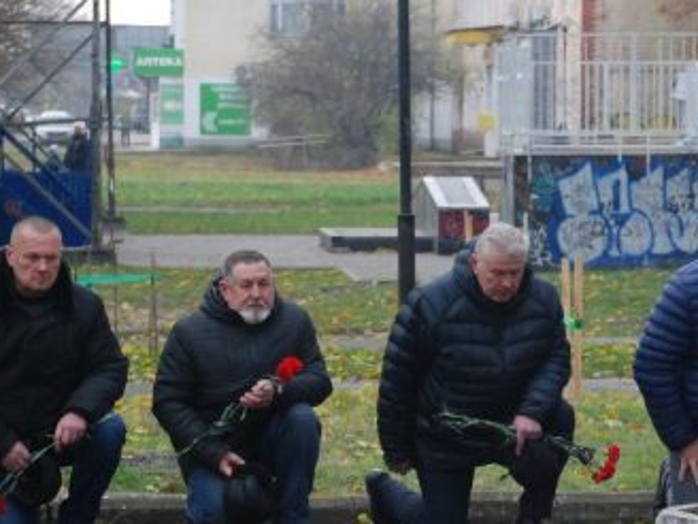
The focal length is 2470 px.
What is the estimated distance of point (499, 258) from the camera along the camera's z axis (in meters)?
11.2

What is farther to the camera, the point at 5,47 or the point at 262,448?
the point at 5,47

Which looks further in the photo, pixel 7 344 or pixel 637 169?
pixel 637 169

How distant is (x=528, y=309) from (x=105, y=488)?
2126 millimetres

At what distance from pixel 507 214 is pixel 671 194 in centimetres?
234

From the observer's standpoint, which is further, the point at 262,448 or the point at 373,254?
the point at 373,254

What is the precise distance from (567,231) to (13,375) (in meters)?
23.8

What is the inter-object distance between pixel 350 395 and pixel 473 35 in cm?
5575

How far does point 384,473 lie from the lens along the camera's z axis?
1175 centimetres

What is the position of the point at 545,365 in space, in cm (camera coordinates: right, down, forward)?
(92, 48, 1146)

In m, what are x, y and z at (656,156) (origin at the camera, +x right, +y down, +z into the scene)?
(4.34, -1.49, 34.84)

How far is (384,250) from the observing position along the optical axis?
37.2 metres

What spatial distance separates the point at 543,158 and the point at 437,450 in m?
23.5

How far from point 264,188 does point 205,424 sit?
56317 millimetres

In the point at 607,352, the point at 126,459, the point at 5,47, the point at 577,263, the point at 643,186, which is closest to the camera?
the point at 126,459

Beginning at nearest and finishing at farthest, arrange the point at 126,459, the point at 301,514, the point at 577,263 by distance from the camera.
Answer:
1. the point at 301,514
2. the point at 126,459
3. the point at 577,263

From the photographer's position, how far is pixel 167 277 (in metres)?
30.8

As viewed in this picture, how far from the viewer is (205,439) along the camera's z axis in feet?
36.9

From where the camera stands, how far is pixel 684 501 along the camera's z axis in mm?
10855

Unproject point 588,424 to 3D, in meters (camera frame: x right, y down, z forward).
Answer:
(1.51, 1.03, 15.50)

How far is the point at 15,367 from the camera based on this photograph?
1133 centimetres

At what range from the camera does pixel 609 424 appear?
50.9ft

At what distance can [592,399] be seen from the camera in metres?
17.2
